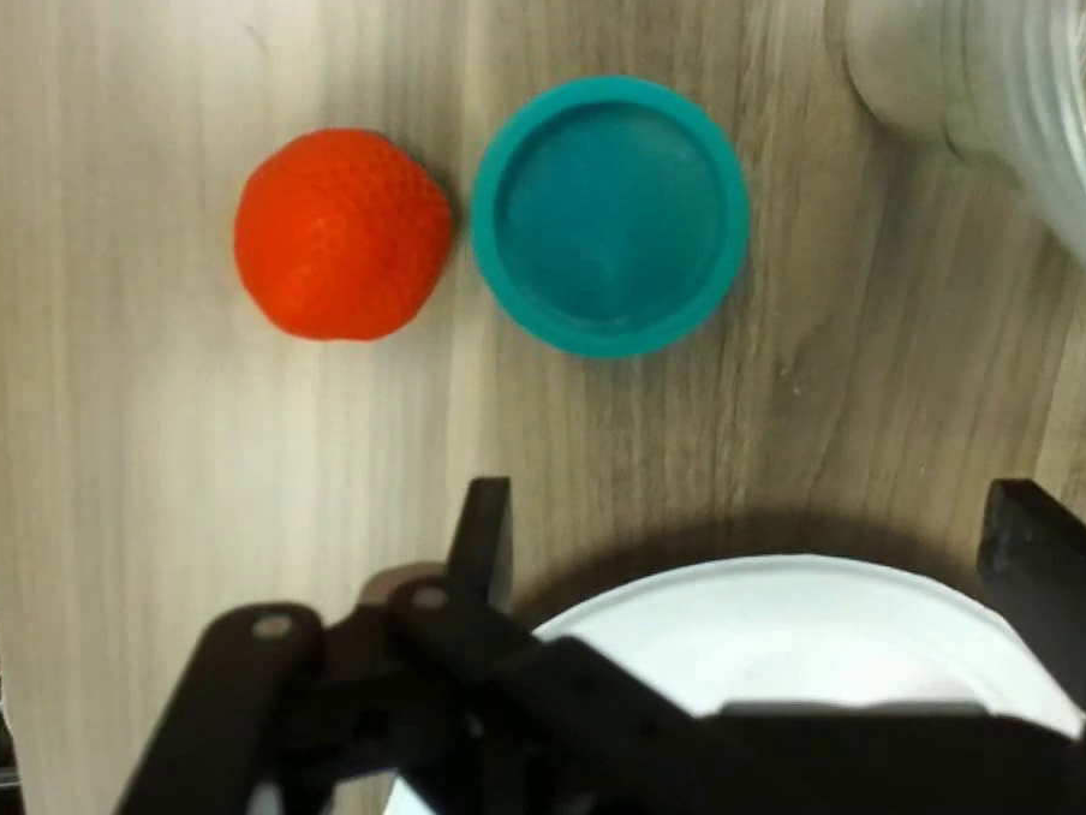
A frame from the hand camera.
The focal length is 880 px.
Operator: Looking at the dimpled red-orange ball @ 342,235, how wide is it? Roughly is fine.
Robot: 4 centimetres
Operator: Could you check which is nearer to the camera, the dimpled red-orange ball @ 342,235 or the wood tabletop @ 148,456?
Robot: The dimpled red-orange ball
